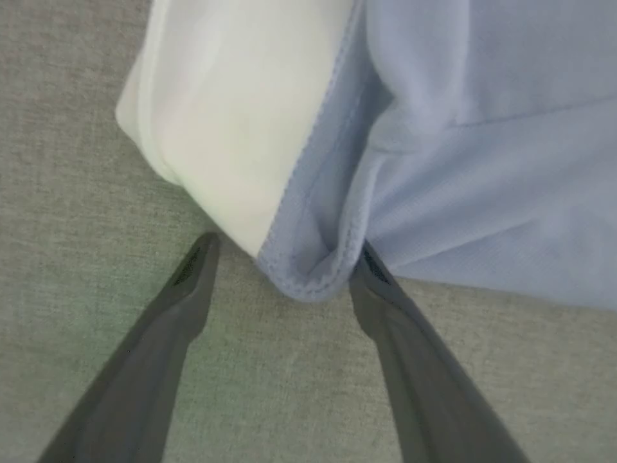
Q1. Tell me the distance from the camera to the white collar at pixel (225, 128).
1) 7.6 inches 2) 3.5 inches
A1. 2

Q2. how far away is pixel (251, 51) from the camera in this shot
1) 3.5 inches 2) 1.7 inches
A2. 1

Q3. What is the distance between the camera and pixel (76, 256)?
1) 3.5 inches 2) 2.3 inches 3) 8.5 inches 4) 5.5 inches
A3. 1

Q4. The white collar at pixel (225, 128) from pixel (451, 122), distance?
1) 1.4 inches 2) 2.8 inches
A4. 2

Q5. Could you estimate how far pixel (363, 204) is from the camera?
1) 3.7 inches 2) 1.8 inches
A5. 1

